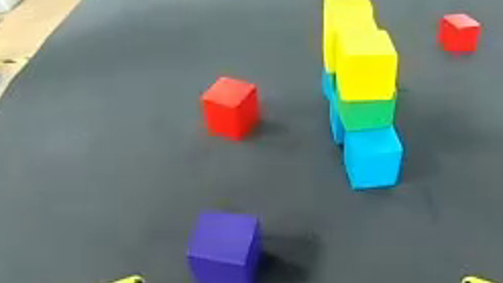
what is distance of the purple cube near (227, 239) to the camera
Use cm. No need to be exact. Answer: 20 centimeters
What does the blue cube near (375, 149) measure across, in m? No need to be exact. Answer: 0.03 meters
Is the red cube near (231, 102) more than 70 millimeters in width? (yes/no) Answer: no
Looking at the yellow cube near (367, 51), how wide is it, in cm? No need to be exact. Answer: 3 centimeters
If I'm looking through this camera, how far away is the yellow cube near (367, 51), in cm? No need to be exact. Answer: 23 centimeters
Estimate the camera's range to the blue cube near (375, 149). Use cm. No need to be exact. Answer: 26 centimeters
